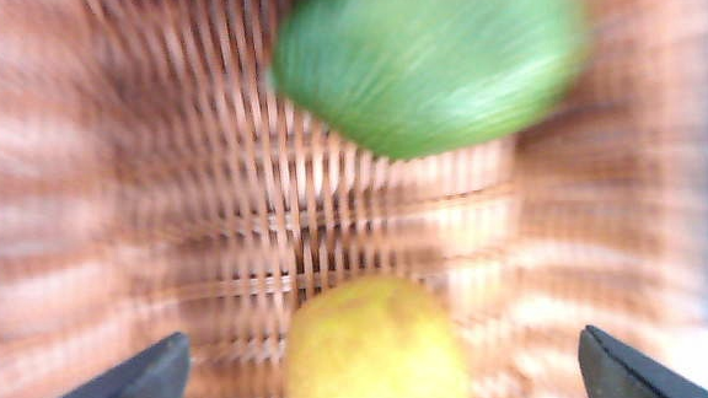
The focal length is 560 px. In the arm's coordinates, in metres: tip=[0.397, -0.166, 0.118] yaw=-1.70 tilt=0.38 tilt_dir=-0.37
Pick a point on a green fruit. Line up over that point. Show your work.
Green fruit: at (433, 38)
Spot straight below the gripper: (377, 313)
Error right in the picture ≈ 0.015 m
Error up in the picture ≈ 0.078 m
Picture right, in the arm's axes = (cos(yaw), sin(yaw)) = (cos(-1.70), sin(-1.70)) = (-0.129, -0.992)
Picture up, in the arm's axes = (-sin(yaw), cos(yaw)) = (0.992, -0.129)
Move = error right · picture right + error up · picture up = 0.015 · (-0.129, -0.992) + 0.078 · (0.992, -0.129) = (0.075, -0.025) m
Target = tip + move = (0.397, -0.166) + (0.075, -0.025) = (0.472, -0.191) m
Length of the move = √(0.075² + (-0.025)²) = 0.079 m
Lined up before moving (within 0.02 m)? 0.079 ≥ 0.02, so no
